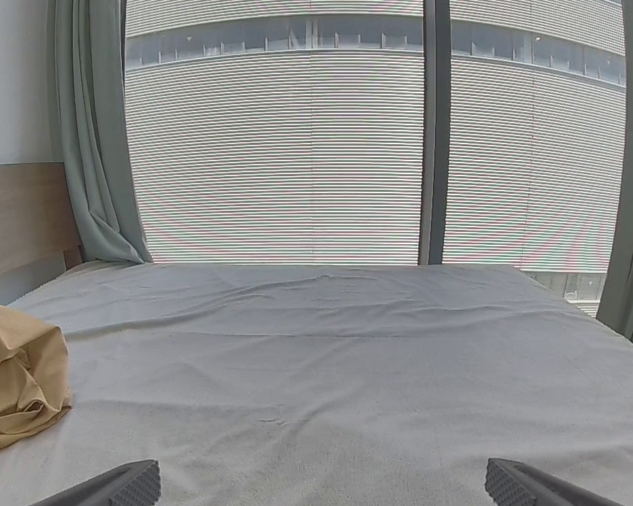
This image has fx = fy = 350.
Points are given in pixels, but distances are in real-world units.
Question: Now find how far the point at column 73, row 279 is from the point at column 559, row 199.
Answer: Around 2.1 m.

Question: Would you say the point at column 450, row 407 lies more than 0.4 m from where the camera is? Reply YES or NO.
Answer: YES

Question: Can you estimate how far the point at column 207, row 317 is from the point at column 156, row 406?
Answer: It comes to 0.4 m.

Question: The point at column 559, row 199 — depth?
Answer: It's 1.4 m away.

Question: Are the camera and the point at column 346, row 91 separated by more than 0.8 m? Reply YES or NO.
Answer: YES

